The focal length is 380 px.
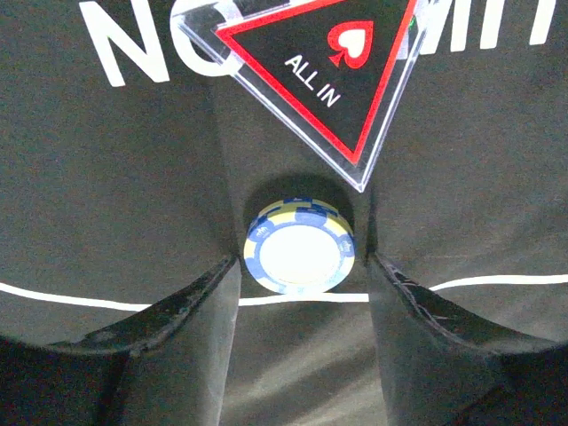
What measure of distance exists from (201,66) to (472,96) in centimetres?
8.0

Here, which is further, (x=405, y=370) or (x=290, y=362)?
(x=290, y=362)

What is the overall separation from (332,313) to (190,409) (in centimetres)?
9.2

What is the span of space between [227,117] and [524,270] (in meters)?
0.13

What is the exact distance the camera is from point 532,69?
10.5 centimetres

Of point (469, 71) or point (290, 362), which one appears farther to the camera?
point (290, 362)

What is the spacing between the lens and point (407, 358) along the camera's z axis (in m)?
0.09

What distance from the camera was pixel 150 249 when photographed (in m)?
0.15

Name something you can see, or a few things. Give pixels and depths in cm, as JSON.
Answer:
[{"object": "triangular marker", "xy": [319, 80], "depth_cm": 10.2}, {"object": "chip", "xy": [300, 247], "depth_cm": 13.3}]

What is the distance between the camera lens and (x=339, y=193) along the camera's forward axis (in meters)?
0.13

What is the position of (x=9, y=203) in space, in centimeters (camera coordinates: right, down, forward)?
(-9.6, -0.3, 13.9)

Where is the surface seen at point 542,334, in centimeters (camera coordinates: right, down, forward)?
(12.4, 5.8, 17.3)

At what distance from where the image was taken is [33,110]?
0.391 feet

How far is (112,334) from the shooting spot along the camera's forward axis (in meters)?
0.07

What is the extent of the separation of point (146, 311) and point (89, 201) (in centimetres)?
6.4

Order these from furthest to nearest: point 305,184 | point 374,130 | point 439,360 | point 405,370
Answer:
point 305,184 > point 374,130 > point 405,370 > point 439,360

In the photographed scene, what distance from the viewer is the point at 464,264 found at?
0.15 m

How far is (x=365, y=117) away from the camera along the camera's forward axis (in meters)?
0.11
